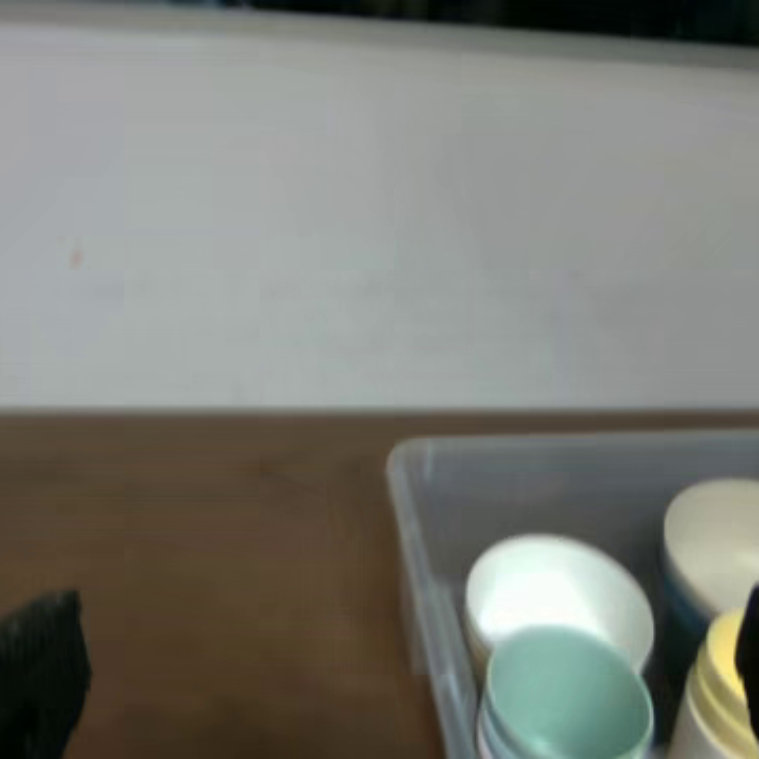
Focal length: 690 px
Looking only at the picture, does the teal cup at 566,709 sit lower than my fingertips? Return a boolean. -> true
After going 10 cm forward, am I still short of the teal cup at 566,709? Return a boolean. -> true
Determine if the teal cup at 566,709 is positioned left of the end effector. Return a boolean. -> false
